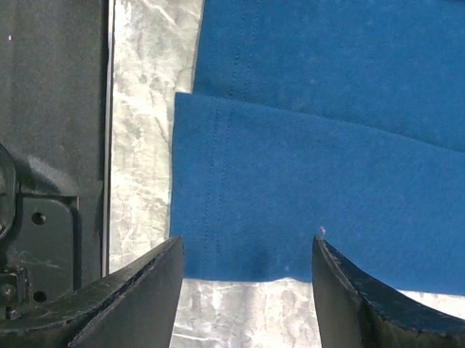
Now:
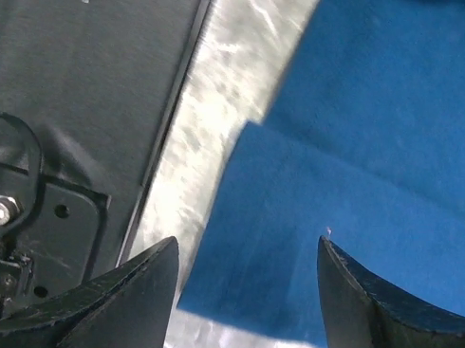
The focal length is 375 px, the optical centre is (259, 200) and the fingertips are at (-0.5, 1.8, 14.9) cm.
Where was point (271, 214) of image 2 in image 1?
[222, 168]
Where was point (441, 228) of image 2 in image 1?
[371, 142]
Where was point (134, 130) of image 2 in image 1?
[81, 134]
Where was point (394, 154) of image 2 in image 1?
[310, 90]
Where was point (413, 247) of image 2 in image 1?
[353, 165]
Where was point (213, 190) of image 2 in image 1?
[165, 167]
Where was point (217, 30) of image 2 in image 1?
[125, 33]
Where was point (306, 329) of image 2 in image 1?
[285, 262]
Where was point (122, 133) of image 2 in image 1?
[72, 139]
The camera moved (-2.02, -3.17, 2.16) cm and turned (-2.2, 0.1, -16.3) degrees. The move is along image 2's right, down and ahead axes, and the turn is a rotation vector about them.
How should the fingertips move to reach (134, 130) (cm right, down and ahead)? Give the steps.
Match in image 1: (81, 134)
Lens distortion: small
With the camera's turn undone = (81, 134) rotated by (2.2, -0.1, 16.3) degrees = (106, 71)
Shift in y = 71 - 130 = -59 px
Pixels from centre = 71 - 200 = -129 px
Depth = (focal length * move down - pixels from centre * move ahead) / shift = (375 * (-3.17) - (-129) * 2.16) / (-59) = (-1188.75 - (-278.64)) / (-59) = -910.11 / (-59) = 15.4 cm
Right of the camera = (x - centre x) * depth / focal length = (134 - 259) * 15.4 / 375 = -5.1 cm
Down from the camera = (y - centre y) * depth / focal length = (130 - 200) * 15.4 / 375 = -2.9 cm
Offset = (right, down, depth) - fingertips = (-5.1, -2.9, 15.4) - (-0.5, 1.8, 14.9) = (-4.6, -4.7, 0.5) cm
Would closing now pinch that exact spot? no
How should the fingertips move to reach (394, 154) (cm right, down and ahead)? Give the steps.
Match in image 1: (310, 90)
Lens distortion: small
With the camera's turn undone = (310, 90) rotated by (2.2, -0.1, 16.3) degrees = (341, 93)
Shift in y = 93 - 154 = -61 px
Pixels from centre = 93 - 200 = -107 px
Depth = (focal length * move down - pixels from centre * move ahead) / shift = (375 * (-3.17) - (-107) * 2.16) / (-61) = (-1188.75 - (-231.12)) / (-61) = -957.63 / (-61) = 15.7 cm
Right of the camera = (x - centre x) * depth / focal length = (394 - 259) * 15.7 / 375 = 5.7 cm
Down from the camera = (y - centre y) * depth / focal length = (154 - 200) * 15.7 / 375 = -1.9 cm
Offset = (right, down, depth) - fingertips = (5.7, -1.9, 15.7) - (-0.5, 1.8, 14.9) = (6.2, -3.7, 0.8) cm
Would closing now pinch that exact spot? no
